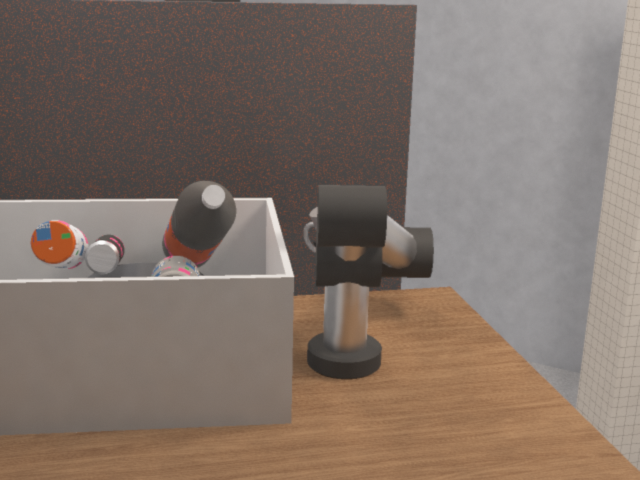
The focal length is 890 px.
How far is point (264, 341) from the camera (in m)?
1.208
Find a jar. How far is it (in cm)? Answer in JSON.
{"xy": [59, 244], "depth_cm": 134.0}
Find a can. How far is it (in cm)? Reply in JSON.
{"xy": [104, 254], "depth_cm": 139.6}
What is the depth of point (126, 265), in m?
1.518
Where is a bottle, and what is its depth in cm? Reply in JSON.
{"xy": [199, 222], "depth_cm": 125.8}
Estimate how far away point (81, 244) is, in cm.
138.2
